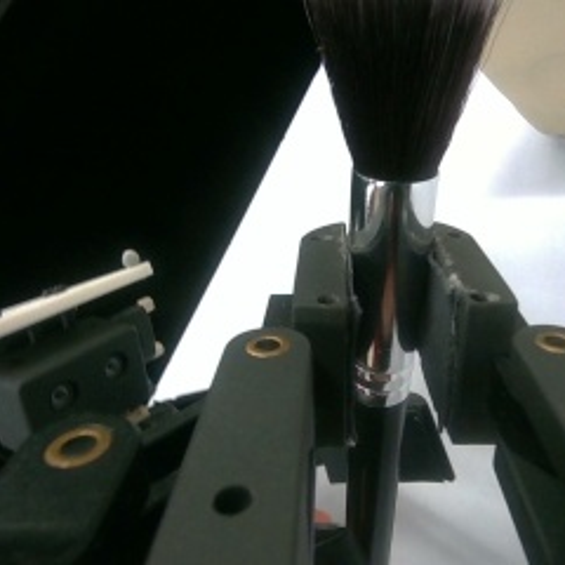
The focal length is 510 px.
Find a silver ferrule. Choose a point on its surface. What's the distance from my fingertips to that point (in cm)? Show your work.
Where the fingertips would meet: at (385, 312), depth ≈ 11.2 cm
Silver ferrule: at (391, 205), depth ≈ 8.4 cm
Ahead = object depth − fingertip depth = 8.4 − 11.2 = -2.8 cm
Right of the fingertips ≈ -0.1 cm
Down from the fingertips ≈ -1.9 cm
Distance = √(ahead² + right² + down²) = √((-2.8)² + (-0.1)² + (-1.9)²) = 3.4 cm
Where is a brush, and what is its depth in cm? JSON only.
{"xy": [399, 45], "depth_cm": 6.9}
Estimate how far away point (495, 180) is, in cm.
26.3
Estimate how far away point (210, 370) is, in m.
0.412
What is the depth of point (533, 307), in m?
0.210
